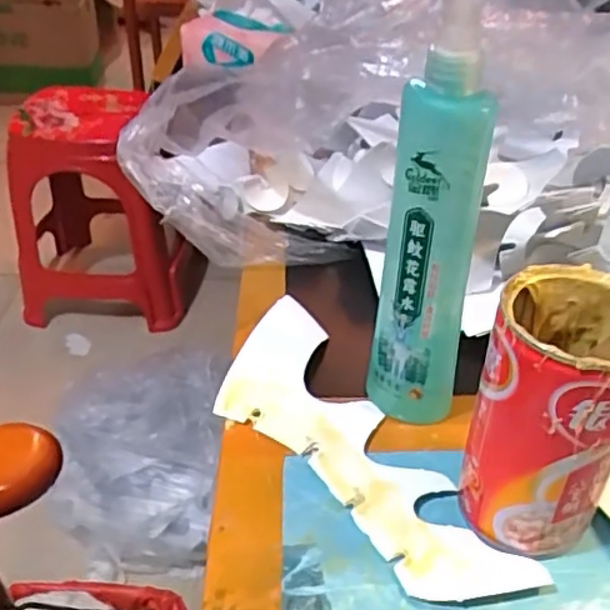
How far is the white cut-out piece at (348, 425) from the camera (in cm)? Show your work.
Endpoints: (258, 322), (529, 590)
True size ≈ 19.5 cm
Apparent size = sqrt((529 - 258)^2 + (590 - 322)^2) = 381 px
Focal length ≈ 700 px
Distance = focal length * true size / apparent size = 700 * 19.5 / 381 = 35.8 cm
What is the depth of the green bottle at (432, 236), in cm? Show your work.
Endpoints: (458, 54), (401, 421)
True size ≈ 17.8 cm
Apparent size = sqrt((458 - 401)^2 + (421 - 54)^2) = 371 px
Distance = focal length * true size / apparent size = 700 * 17.8 / 371 = 33.6 cm
